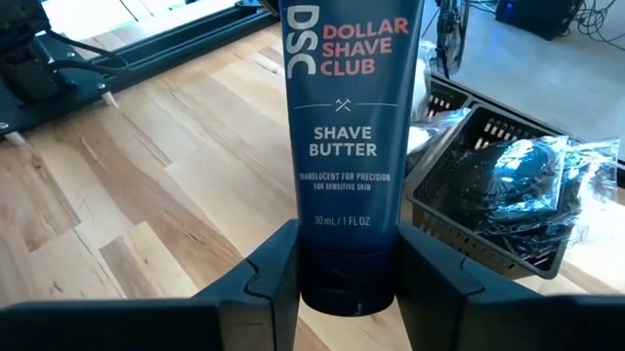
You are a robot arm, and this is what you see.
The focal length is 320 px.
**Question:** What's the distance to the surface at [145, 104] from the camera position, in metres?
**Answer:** Maybe 0.411 m.

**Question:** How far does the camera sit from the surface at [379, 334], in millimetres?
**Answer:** Roughly 237 mm from the viewpoint.

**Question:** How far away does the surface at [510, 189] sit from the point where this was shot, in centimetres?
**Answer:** That's 25.6 cm.

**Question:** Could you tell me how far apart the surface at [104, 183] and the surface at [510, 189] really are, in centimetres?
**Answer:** That's roughly 38.7 cm.

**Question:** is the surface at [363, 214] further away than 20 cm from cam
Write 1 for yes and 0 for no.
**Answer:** 0

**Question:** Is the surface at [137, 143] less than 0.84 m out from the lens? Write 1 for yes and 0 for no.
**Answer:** 1

